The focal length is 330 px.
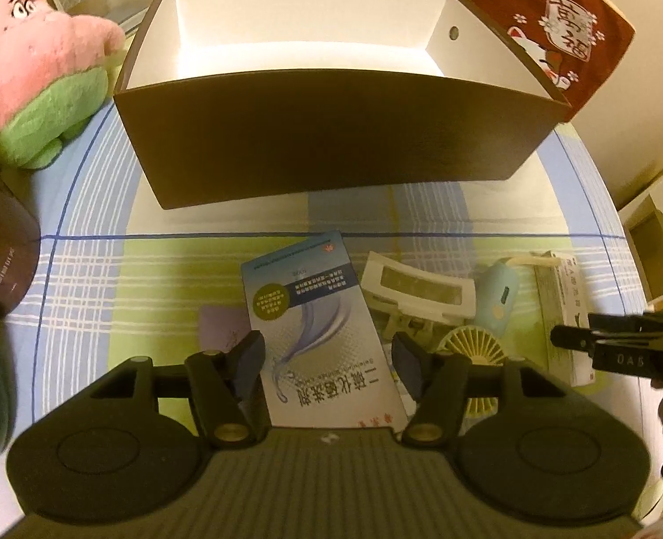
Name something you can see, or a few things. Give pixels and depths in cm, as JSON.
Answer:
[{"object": "red lucky-cat cushion", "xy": [554, 35], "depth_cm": 28.4}, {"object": "blue-and-white medicine box", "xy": [316, 327], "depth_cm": 14.3}, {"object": "dark open box", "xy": [333, 141], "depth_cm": 20.9}]

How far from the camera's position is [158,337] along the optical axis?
0.658 ft

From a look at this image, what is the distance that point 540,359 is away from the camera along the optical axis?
0.239m

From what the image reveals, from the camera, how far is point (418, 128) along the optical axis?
8.29 inches

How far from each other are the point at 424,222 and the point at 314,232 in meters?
0.095

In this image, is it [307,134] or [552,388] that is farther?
[307,134]

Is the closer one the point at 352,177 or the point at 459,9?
the point at 352,177

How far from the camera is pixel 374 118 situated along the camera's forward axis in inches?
7.63

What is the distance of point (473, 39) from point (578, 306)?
12.44 inches

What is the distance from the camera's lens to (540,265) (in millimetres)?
260

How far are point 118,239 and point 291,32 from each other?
1.036 feet

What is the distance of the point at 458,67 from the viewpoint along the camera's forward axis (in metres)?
0.337

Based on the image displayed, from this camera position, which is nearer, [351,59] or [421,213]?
[421,213]

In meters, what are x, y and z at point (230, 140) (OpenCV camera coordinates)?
(-0.062, -0.079, 0.185)

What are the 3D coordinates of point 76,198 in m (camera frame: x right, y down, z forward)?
(-0.227, -0.061, 0.223)

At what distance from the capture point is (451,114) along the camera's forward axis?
0.658 feet

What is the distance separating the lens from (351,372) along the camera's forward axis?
133 mm

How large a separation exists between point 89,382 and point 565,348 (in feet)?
1.183
